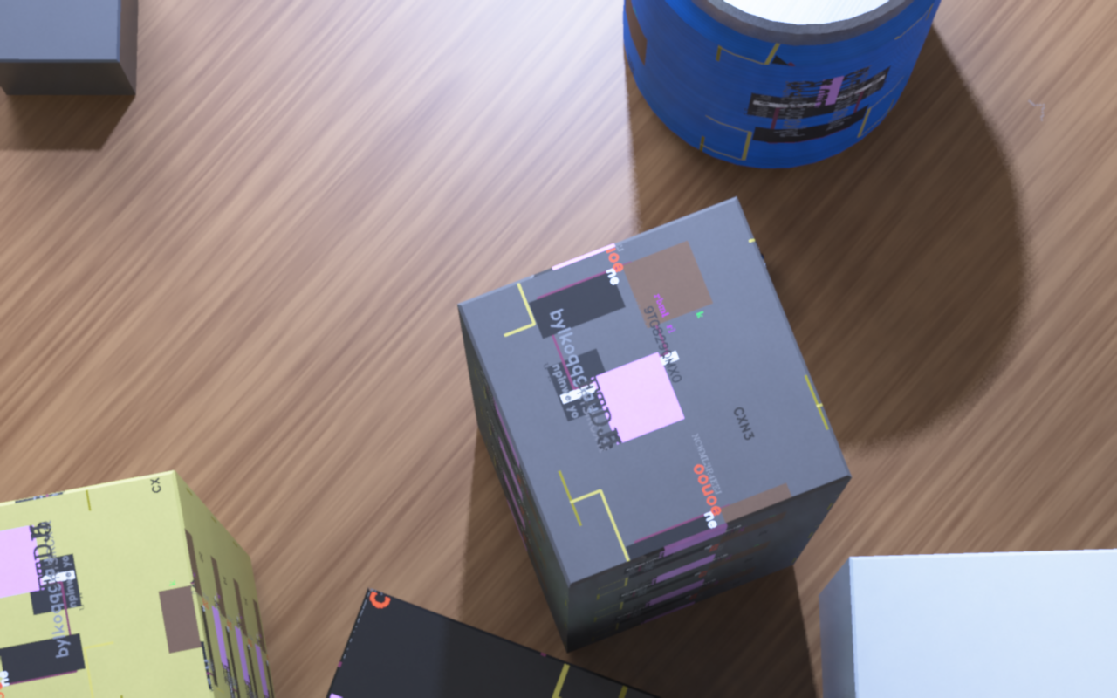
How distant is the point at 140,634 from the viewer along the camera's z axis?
729 mm

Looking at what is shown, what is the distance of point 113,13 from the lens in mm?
905

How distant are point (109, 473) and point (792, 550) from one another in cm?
20.0

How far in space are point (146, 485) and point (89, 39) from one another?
0.689 ft

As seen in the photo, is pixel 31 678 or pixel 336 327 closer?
pixel 31 678

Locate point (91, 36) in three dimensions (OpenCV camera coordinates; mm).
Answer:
(-131, -88, 904)

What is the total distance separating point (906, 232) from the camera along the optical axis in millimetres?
933

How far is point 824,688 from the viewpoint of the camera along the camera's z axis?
90.4 centimetres

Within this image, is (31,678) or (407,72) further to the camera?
(407,72)

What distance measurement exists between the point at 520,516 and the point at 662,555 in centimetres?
12.4

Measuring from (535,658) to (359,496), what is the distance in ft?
0.348

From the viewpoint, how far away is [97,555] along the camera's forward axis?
73.2 centimetres

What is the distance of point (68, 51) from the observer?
0.903 meters

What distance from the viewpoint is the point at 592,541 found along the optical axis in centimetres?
72.9

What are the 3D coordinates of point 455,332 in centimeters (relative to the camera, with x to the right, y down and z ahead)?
(-3.0, -0.5, 92.8)

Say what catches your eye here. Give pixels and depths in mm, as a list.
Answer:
- box [651, 423]: 734 mm

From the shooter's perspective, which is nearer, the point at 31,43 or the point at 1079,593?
the point at 1079,593

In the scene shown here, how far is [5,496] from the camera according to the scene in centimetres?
92.0
